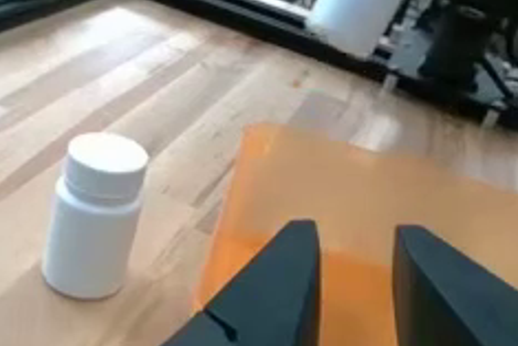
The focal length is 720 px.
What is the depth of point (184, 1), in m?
0.795
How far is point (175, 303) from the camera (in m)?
0.349
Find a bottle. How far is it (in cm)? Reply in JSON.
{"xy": [104, 164], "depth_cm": 31.0}
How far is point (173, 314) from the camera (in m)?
0.342
